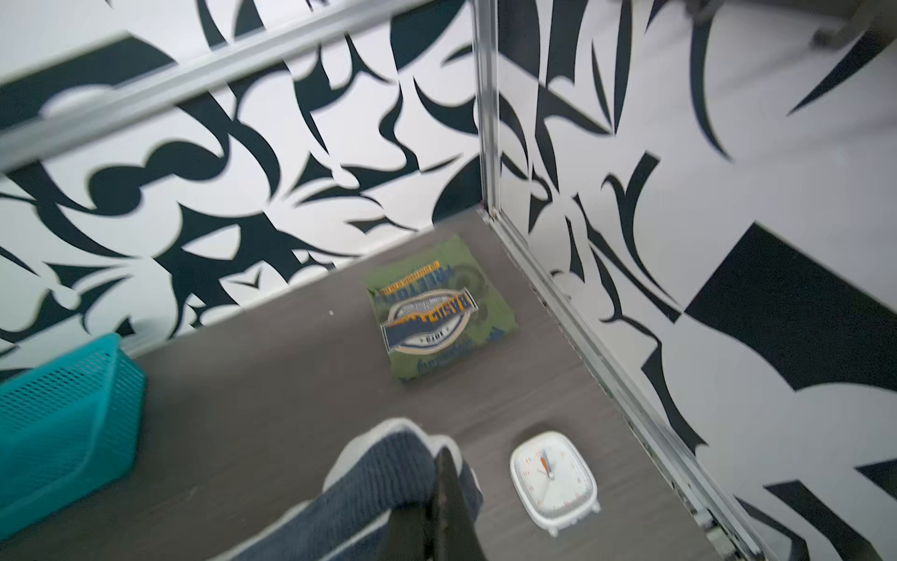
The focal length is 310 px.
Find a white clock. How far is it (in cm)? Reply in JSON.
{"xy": [552, 478], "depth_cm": 39.8}
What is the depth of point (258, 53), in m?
0.44
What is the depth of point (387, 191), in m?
0.68
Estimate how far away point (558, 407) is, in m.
0.47
